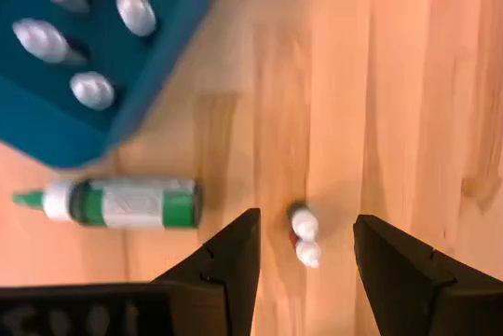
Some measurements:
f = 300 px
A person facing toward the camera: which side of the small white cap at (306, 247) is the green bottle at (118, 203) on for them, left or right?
right

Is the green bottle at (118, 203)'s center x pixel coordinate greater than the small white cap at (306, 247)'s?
no

